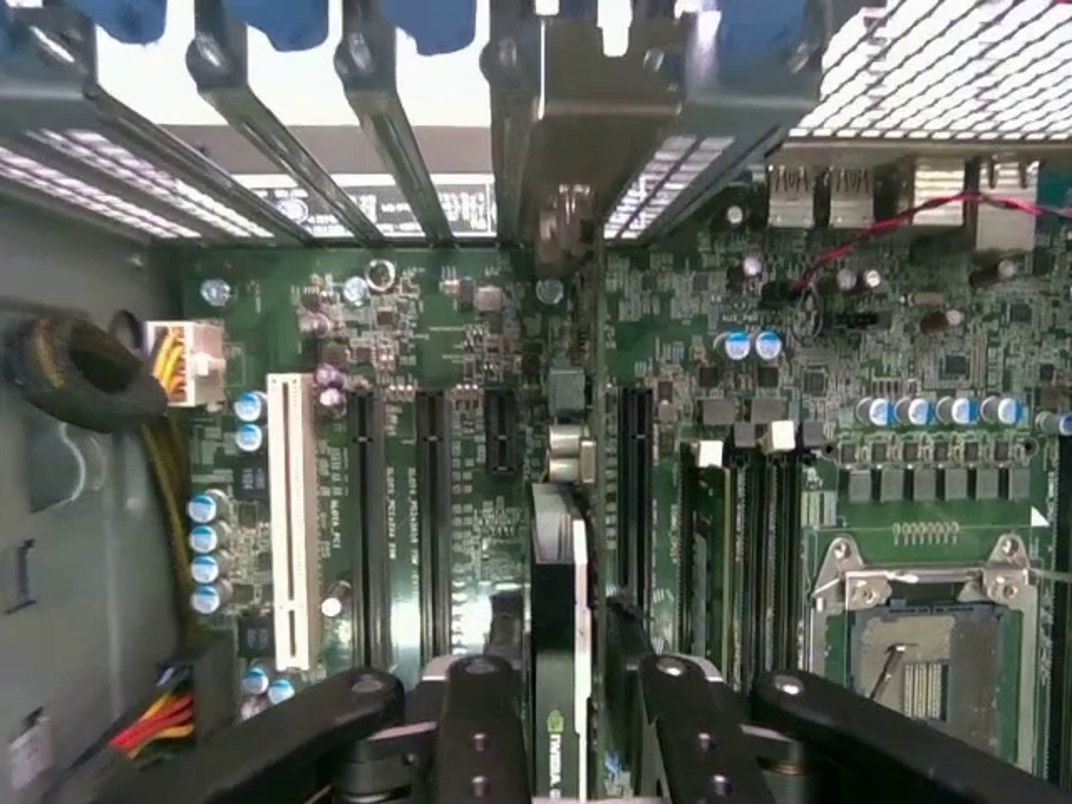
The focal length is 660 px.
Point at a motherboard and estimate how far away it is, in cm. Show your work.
Location: (813, 478)
Edge pixels: (200, 525), (1057, 491)
Apparent size = √((1057 − 200)² + (525 − 491)²) = 858 px
Actual size ≈ 27.0 cm
Distance from the camera = focal length × actual size ÷ apparent size = 660 × 27.0 ÷ 858 = 20.8 cm
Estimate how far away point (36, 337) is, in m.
0.137
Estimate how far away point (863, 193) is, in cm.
18.7
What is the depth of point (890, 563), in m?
0.210
